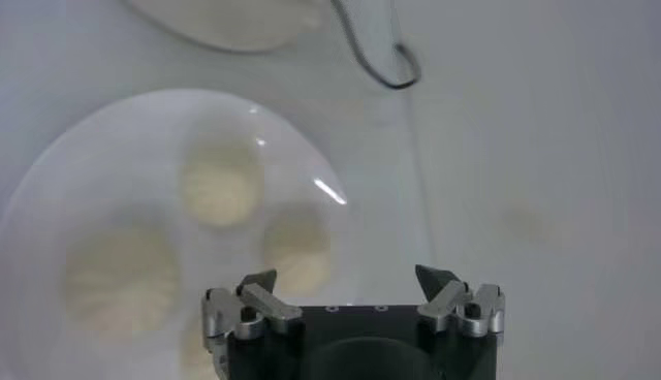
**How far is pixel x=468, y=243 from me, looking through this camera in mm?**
506

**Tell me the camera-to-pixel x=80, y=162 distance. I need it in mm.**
260

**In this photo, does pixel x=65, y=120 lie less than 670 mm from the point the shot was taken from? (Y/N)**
Y

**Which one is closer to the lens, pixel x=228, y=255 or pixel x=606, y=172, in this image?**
pixel x=228, y=255

